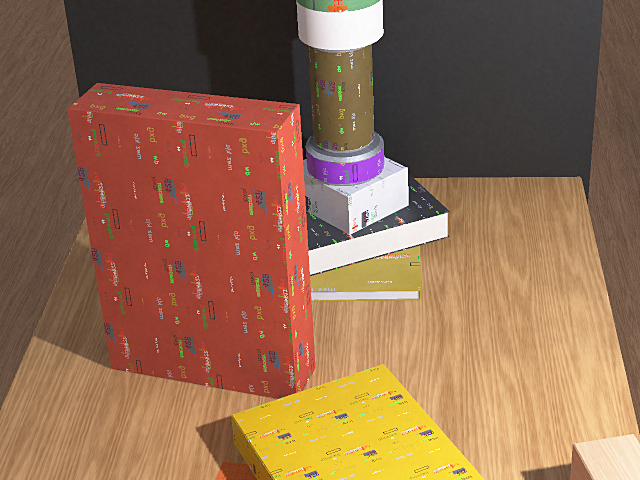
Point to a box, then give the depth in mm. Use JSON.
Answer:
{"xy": [198, 235], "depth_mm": 1112}

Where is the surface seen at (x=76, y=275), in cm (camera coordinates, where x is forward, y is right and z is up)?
(138.6, -27.1, -4.0)

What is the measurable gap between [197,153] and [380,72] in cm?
45.6

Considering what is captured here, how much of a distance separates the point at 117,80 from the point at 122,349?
1.352 feet

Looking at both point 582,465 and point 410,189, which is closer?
point 582,465

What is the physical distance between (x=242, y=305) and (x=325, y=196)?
0.25m

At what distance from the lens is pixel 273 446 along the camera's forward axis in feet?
3.53

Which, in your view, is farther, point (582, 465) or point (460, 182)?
point (460, 182)

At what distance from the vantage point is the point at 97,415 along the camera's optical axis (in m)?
1.18

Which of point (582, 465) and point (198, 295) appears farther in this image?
point (198, 295)

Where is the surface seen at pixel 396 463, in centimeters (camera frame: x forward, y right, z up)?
(105.0, 6.5, -18.9)

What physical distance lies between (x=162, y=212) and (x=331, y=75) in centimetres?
26.6

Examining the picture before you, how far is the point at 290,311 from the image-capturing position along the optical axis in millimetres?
1123

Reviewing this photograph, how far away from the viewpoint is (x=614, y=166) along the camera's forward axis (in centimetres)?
280.9

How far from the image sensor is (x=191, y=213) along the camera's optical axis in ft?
3.61

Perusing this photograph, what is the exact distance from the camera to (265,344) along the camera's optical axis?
115.3 cm

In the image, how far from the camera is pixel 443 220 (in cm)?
137.9

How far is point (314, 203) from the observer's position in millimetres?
1370
